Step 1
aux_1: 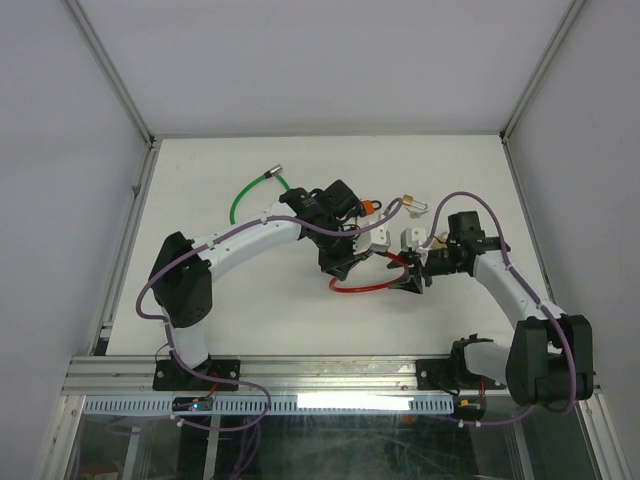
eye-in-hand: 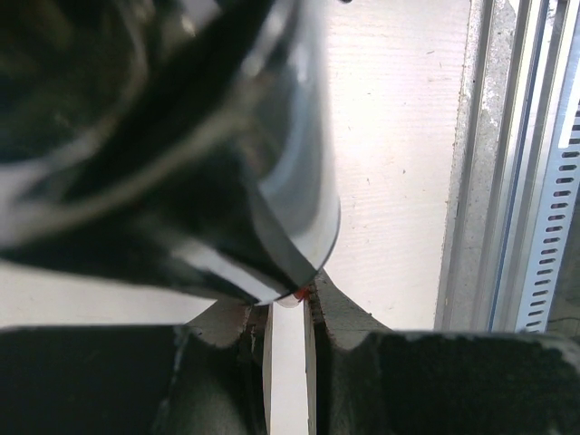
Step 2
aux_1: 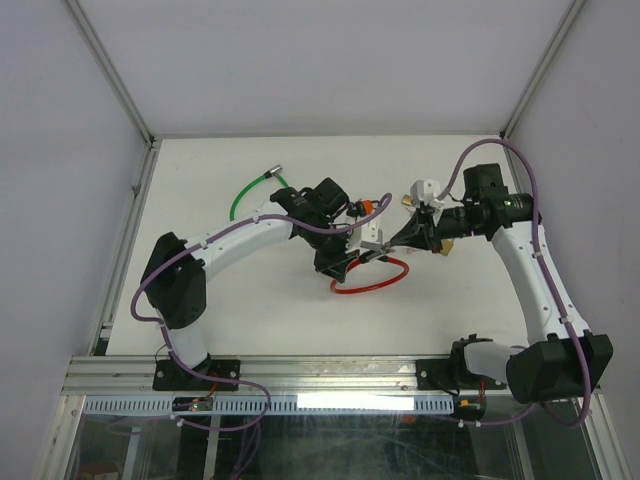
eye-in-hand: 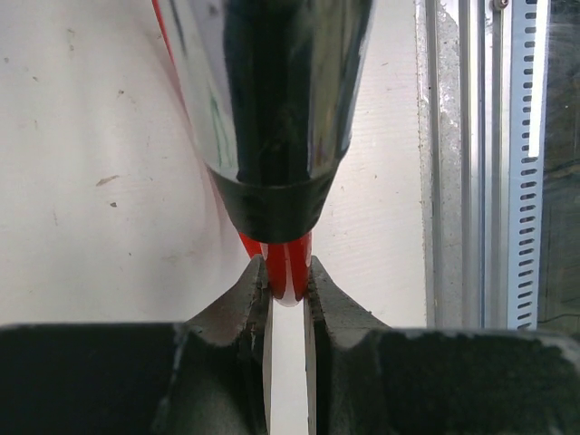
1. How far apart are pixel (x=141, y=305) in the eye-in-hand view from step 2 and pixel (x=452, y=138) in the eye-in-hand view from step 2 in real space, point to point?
The distance separating pixel (x=141, y=305) in the eye-in-hand view from step 2 and pixel (x=452, y=138) in the eye-in-hand view from step 2 is roughly 10.9in.
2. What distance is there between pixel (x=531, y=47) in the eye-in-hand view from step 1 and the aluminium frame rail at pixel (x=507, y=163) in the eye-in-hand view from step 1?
A string stretched from pixel (x=531, y=47) in the eye-in-hand view from step 1 to the aluminium frame rail at pixel (x=507, y=163) in the eye-in-hand view from step 1 would measure 3.4in.
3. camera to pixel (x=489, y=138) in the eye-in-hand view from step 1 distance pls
Pixel (x=489, y=138) in the eye-in-hand view from step 1 has a depth from the camera of 10.9in.
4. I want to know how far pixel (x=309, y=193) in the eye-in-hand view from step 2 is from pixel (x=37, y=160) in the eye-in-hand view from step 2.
distance from pixel (x=309, y=193) in the eye-in-hand view from step 2 to pixel (x=37, y=160) in the eye-in-hand view from step 2 is roughly 8.9in
